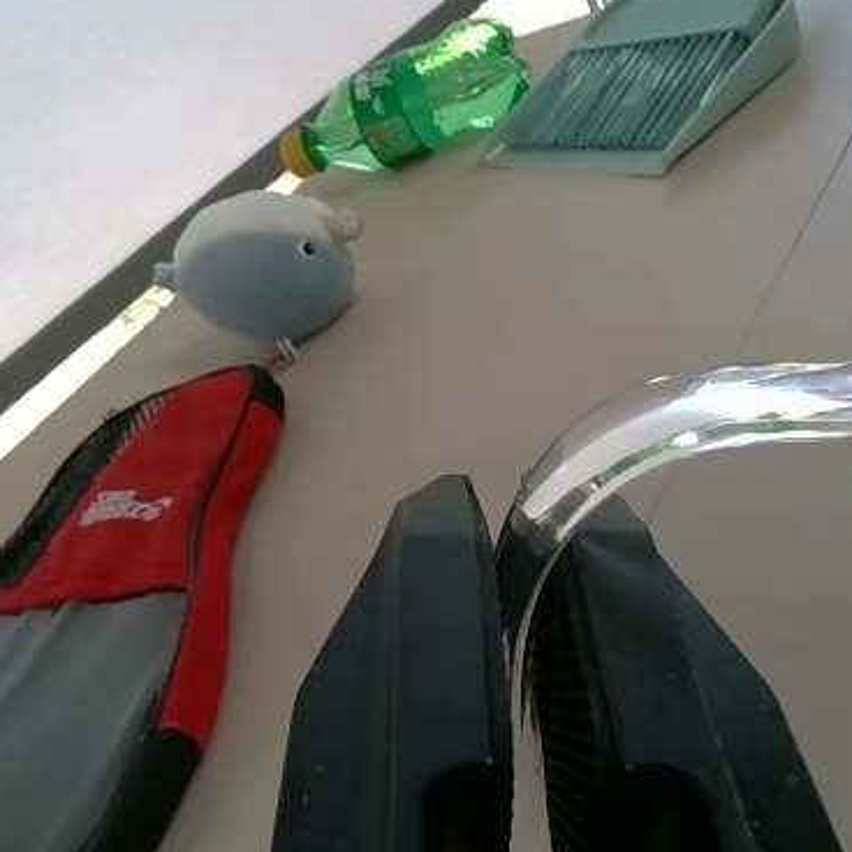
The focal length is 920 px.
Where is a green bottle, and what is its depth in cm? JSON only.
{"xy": [445, 86], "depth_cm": 53.7}
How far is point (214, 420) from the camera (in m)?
0.362
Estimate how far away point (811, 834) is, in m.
0.059
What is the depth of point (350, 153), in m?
0.570
